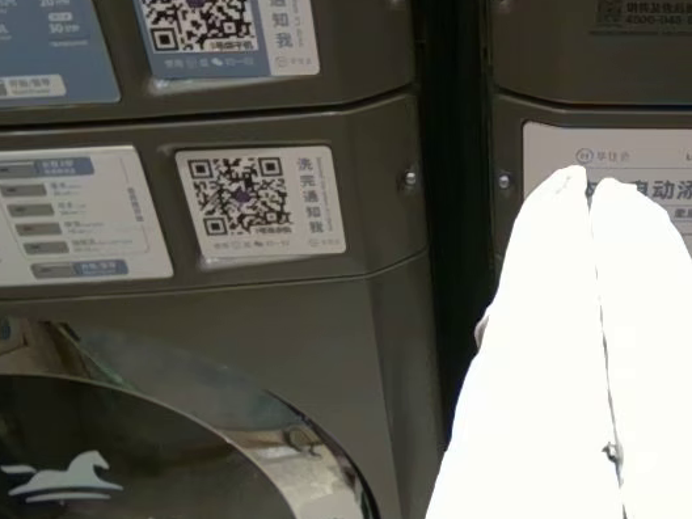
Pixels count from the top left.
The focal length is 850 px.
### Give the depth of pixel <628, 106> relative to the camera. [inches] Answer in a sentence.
It's roughly 20.3 inches from the lens.

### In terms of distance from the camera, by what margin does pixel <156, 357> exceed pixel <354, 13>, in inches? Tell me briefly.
Around 7.1 inches, I think.

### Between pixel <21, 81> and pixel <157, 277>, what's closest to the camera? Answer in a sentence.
I'd say pixel <21, 81>.

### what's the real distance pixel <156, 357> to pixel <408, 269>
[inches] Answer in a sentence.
They're about 8.1 inches apart.

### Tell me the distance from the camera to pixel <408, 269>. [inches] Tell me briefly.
About 25.6 inches.

